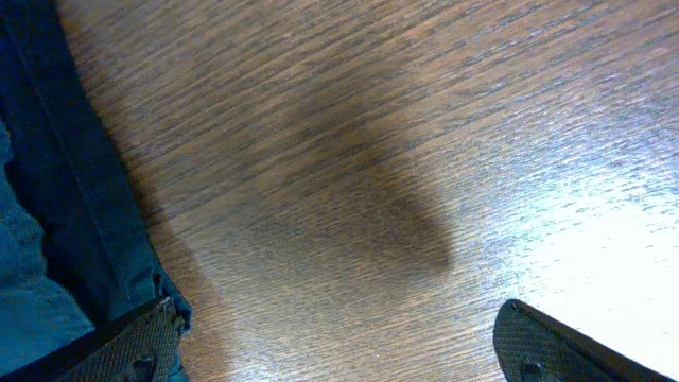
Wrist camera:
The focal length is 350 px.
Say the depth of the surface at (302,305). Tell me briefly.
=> Roughly 12.5 centimetres.
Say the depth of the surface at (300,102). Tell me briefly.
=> Roughly 10.9 centimetres.
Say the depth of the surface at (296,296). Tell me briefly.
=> Roughly 12.5 centimetres.
